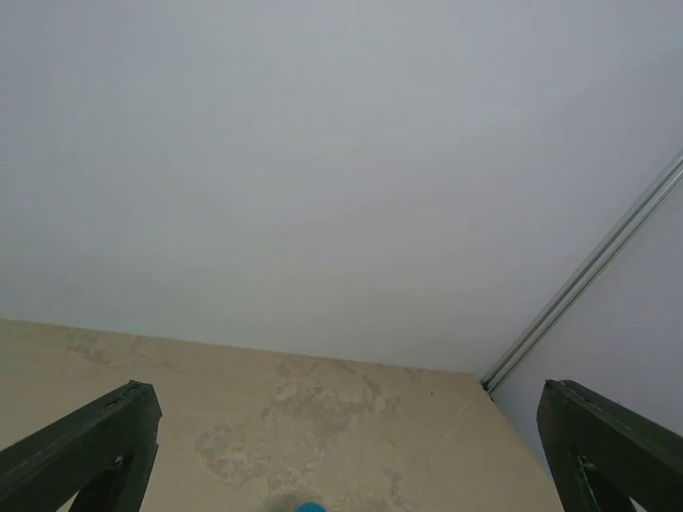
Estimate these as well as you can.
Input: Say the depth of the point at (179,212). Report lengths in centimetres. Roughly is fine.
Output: It's 51 centimetres away.
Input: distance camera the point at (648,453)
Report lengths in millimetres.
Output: Roughly 62 millimetres from the viewpoint.
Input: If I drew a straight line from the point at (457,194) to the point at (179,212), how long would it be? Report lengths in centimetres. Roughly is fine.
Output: 40 centimetres
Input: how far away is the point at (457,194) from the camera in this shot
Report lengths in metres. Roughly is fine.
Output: It's 0.65 metres away.
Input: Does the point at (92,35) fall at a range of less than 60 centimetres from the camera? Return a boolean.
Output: True
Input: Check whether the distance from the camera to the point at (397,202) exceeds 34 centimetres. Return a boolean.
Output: True
